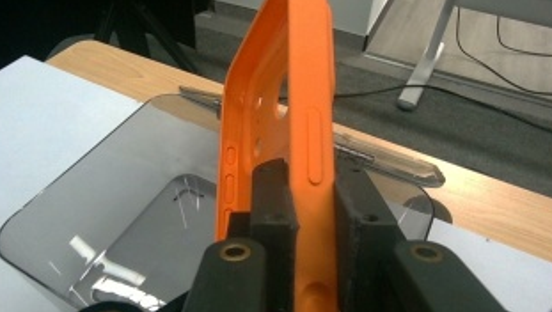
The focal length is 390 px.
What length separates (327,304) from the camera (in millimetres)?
81

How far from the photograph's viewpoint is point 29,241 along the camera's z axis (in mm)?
247

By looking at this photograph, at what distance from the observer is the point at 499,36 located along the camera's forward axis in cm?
199.5

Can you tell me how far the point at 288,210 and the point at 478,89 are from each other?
183.6cm

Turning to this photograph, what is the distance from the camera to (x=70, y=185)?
262 millimetres

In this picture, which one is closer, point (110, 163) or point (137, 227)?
point (110, 163)

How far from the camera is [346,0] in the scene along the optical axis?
67.30 inches

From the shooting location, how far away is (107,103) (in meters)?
0.467

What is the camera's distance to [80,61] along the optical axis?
1.849 feet

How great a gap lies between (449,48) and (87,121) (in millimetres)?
1848

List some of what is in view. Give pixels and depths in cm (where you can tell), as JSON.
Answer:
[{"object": "bin", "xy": [153, 218], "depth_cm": 34.9}, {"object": "case", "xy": [277, 112]}]

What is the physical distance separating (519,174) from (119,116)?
1.364 m

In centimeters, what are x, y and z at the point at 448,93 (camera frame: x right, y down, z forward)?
(72.2, -26.3, 163.9)

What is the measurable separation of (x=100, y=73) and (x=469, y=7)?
146.9 cm

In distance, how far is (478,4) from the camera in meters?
1.504

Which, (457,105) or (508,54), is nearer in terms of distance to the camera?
(457,105)

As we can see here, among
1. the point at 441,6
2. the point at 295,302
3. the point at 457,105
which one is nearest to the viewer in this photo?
the point at 295,302

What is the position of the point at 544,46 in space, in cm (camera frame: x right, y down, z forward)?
(132.7, -53.9, 194.2)
